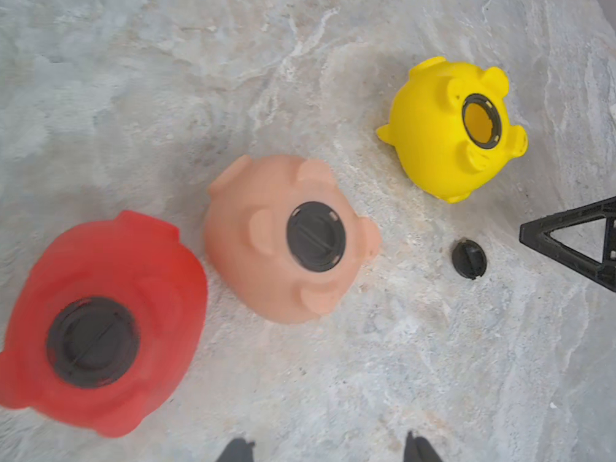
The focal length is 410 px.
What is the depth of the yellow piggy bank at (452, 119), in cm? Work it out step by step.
True span ~ 11.5 cm
Edges: (413, 68), (494, 174)
Apparent span = sqrt((494 - 413)**2 + (174 - 68)**2) = 133 px
Depth = focal length * true span / apparent span = 410 * 11.5 / 133 = 35.5 cm
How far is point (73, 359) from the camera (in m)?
0.214
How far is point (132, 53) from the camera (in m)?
0.365
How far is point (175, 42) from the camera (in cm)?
38.2
